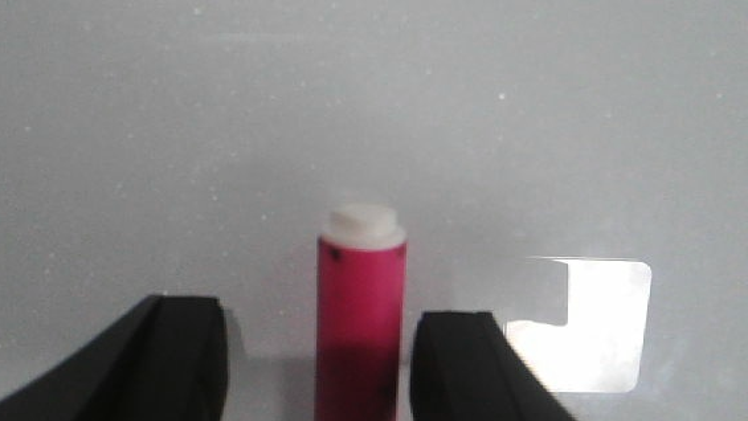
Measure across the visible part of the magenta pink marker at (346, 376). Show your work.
Actual size ≈ 1.5 cm
Opposite edges: (315, 376), (399, 378)
Size in the image = √((399 − 315)² + (378 − 376)²) = 84 px
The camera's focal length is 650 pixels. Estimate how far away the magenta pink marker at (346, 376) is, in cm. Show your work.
Depth = focal length × actual size / size in the image = 650 × 1.5 / 84 = 11.6 cm
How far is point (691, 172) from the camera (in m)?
0.121
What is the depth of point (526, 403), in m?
0.088
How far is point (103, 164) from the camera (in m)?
0.117
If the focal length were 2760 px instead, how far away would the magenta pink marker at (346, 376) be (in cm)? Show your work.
Depth = focal length × actual size / size in the image = 2760 × 1.5 / 84 = 49.3 cm
